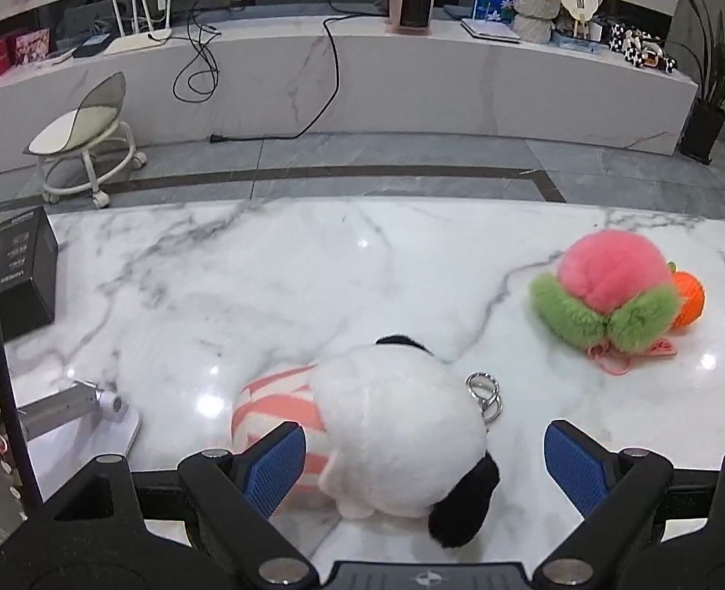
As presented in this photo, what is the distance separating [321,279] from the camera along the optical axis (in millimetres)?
343

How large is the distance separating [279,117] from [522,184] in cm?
70.4

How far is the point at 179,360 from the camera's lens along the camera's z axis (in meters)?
0.289

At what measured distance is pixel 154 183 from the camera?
1.182m

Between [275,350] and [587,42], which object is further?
[587,42]

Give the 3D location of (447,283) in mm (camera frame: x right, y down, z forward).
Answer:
(60, -8, 343)

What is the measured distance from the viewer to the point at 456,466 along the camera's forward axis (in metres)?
0.185

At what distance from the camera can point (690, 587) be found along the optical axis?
0.145 feet

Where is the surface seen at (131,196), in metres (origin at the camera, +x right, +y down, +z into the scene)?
(-0.603, -0.254, 1.137)

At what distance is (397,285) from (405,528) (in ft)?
0.564

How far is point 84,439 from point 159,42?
4.173ft

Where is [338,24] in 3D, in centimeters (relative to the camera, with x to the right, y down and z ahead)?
(-9.1, -76.7, 123.1)

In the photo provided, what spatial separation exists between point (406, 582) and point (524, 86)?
1.462 meters

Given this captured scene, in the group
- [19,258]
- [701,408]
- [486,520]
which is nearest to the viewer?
[486,520]

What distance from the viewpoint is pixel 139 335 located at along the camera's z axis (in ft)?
0.992

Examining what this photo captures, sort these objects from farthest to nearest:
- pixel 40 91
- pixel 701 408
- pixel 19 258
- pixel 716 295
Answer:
1. pixel 40 91
2. pixel 716 295
3. pixel 19 258
4. pixel 701 408

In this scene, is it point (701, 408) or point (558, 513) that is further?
point (701, 408)

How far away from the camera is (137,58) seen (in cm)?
112.7

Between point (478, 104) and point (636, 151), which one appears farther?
point (636, 151)

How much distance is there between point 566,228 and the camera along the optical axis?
1.303 ft

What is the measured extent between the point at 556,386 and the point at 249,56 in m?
1.216

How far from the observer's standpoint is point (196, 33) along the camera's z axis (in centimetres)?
119.0

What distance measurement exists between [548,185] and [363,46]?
0.626 m
